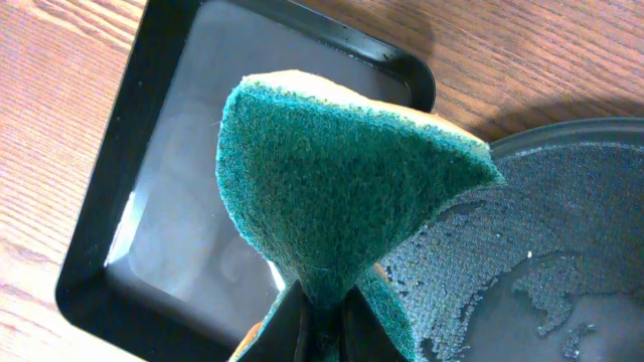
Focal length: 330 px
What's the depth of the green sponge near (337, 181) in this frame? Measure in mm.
73mm.

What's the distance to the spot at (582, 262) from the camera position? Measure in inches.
9.3in.

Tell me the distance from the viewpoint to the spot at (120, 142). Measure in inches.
9.0in.

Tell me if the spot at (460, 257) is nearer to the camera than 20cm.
No.

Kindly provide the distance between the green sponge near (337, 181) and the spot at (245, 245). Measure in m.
0.206m.

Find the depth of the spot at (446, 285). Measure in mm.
248mm.

